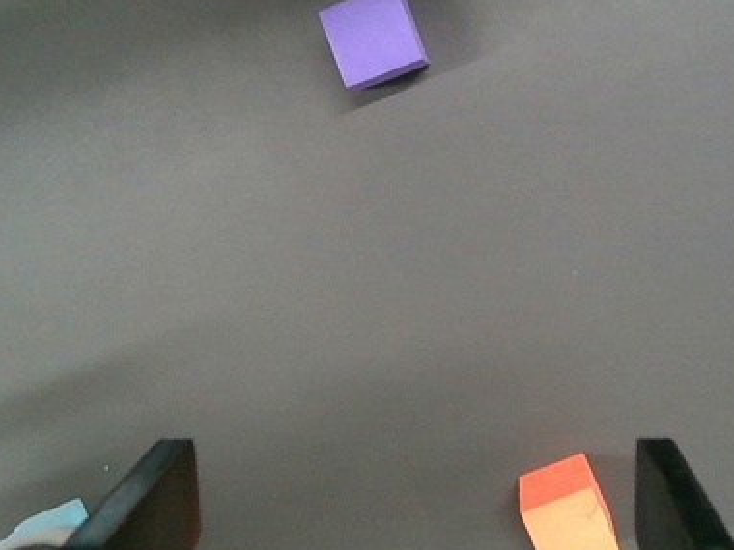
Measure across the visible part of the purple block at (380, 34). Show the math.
Actual span ≈ 6.6 cm
Edge pixels: (333, 54), (415, 21)
Apparent span = √((415 − 333)² + (54 − 21)²) = 88 px
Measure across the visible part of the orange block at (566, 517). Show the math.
Actual span ≈ 6.7 cm
Edge pixels: (527, 532), (607, 502)
Apparent span = √((607 − 527)² + (532 − 502)²) = 85 px
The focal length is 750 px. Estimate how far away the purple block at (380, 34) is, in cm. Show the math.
Distance from the camera = focal length × actual span / apparent span = 750 × 6.6 / 88 = 56.2 cm
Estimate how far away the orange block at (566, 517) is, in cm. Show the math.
Distance from the camera = focal length × actual span / apparent span = 750 × 6.7 / 85 = 59.1 cm
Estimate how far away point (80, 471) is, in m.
0.676
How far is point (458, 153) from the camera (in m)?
0.617
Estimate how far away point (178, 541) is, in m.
0.144
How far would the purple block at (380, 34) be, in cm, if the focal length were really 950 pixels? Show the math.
Distance from the camera = focal length × actual span / apparent span = 950 × 6.6 / 88 = 71.2 cm
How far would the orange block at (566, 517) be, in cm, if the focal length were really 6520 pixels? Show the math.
Distance from the camera = focal length × actual span / apparent span = 6520 × 6.7 / 85 = 513.9 cm
